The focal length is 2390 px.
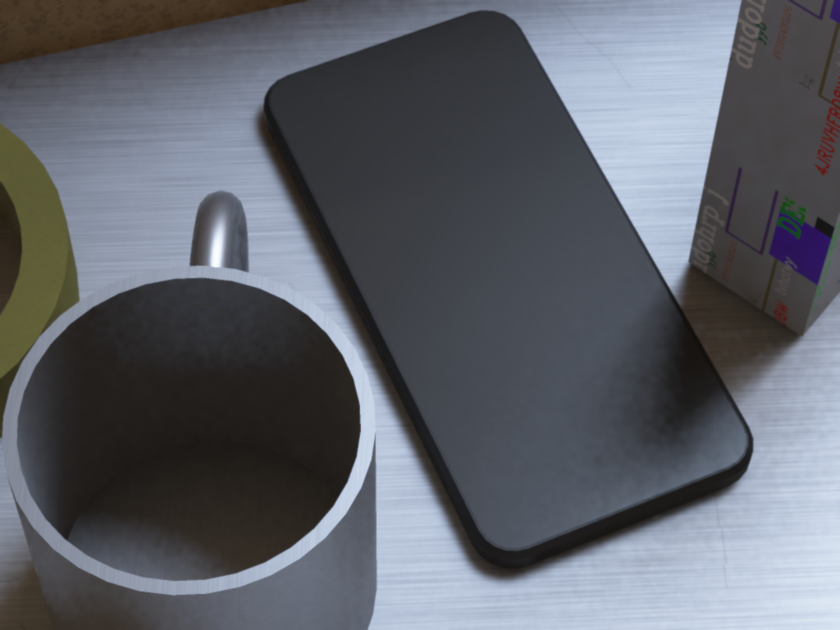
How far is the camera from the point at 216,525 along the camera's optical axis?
56.1 centimetres

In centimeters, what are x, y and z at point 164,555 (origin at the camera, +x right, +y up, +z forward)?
(-5.9, -5.6, 55.7)

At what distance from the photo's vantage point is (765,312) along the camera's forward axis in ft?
1.955

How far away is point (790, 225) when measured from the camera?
0.561m

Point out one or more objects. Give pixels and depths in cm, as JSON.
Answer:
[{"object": "phone", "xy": [505, 289], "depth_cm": 59.0}]

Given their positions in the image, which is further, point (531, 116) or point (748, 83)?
point (531, 116)

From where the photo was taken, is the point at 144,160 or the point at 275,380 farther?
the point at 144,160

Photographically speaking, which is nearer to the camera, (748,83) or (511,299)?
(748,83)

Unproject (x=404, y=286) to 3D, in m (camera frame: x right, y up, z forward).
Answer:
(-0.004, 0.007, 0.590)

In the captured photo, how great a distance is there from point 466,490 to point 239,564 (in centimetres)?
5.6

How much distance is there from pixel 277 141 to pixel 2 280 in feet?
0.257

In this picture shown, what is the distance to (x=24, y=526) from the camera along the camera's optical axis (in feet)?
1.611

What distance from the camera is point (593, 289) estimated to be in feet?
1.936

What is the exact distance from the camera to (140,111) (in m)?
0.626

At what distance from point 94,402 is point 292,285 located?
0.081 meters

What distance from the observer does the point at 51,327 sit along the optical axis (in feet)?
1.647

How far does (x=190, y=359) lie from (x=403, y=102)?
113 mm

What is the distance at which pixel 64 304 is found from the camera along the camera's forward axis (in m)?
0.576
